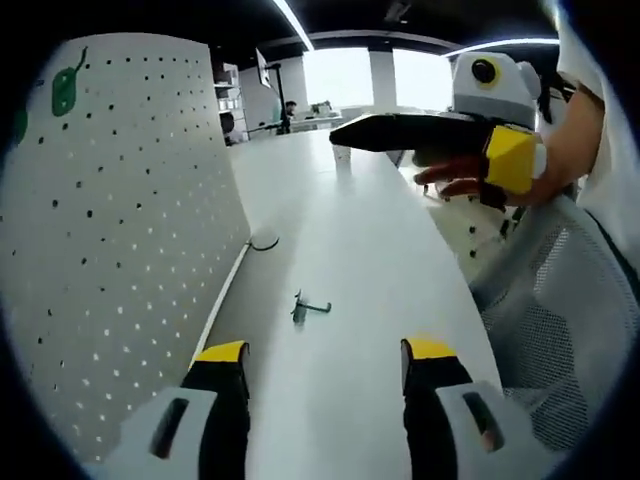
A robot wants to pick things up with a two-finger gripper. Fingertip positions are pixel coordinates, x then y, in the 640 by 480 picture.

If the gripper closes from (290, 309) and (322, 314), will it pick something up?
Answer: Yes

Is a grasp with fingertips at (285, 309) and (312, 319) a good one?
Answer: Yes

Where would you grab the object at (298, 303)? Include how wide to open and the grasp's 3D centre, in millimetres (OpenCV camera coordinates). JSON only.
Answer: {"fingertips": [[287, 304], [324, 317]], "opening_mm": 52, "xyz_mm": [-21, 81, 249]}

